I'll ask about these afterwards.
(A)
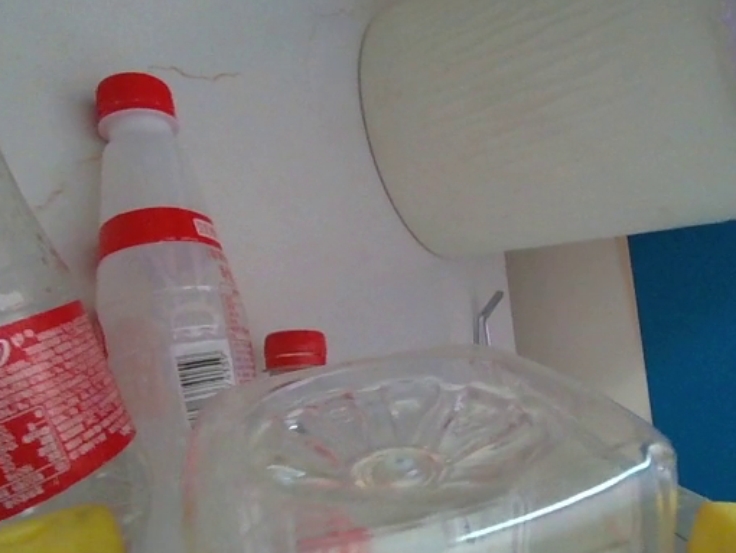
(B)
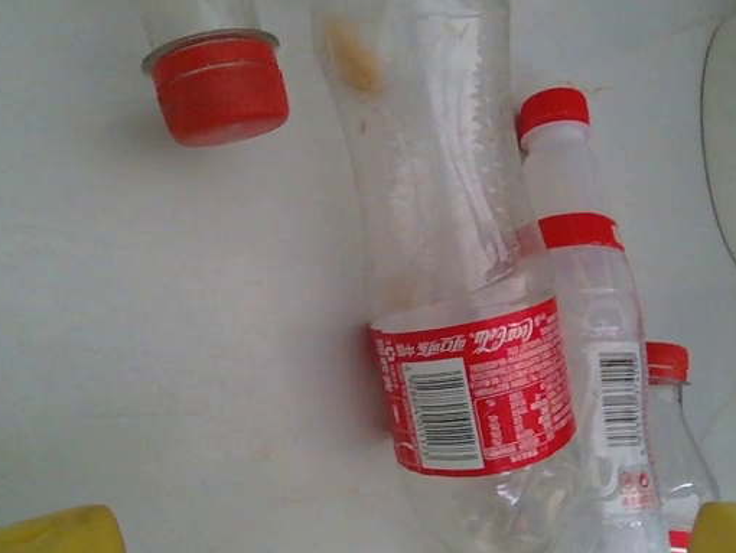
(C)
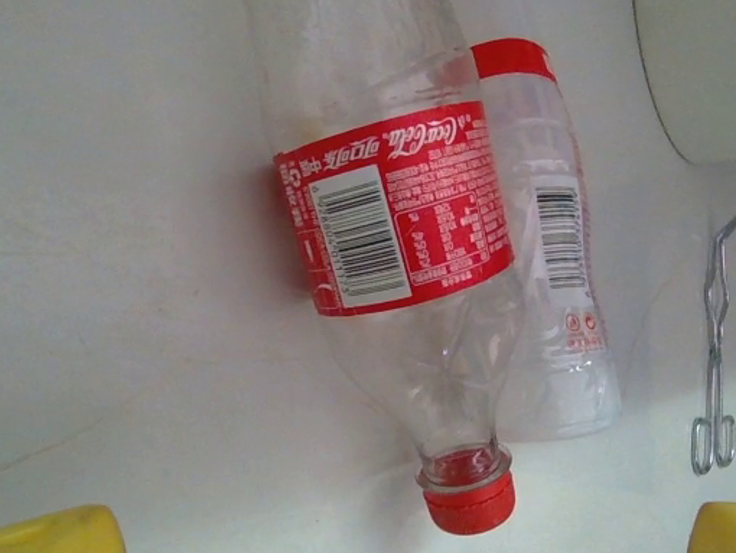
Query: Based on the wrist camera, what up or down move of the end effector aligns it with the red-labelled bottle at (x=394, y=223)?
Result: Up 3.4 centimetres
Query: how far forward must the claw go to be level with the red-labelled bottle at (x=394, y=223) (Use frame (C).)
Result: ~6.5 centimetres
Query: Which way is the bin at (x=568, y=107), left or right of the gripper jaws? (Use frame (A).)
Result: Right
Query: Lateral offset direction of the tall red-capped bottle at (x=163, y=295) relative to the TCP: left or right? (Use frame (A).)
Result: Left
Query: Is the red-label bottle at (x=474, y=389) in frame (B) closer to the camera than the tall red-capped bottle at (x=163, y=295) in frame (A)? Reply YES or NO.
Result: YES
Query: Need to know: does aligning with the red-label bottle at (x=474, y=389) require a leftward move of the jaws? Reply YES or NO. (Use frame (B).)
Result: NO
